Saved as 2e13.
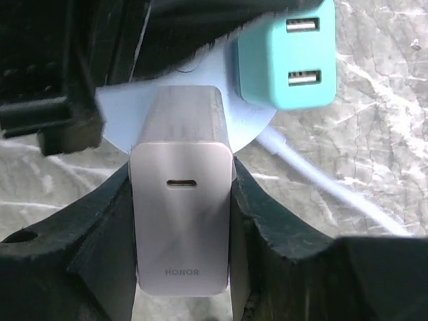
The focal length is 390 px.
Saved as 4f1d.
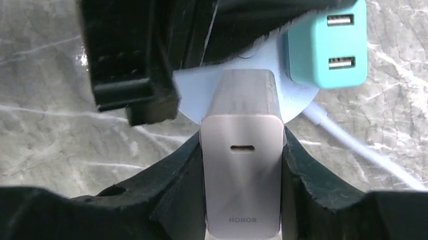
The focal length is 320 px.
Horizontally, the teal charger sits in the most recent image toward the right.
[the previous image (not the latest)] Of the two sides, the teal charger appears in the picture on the right.
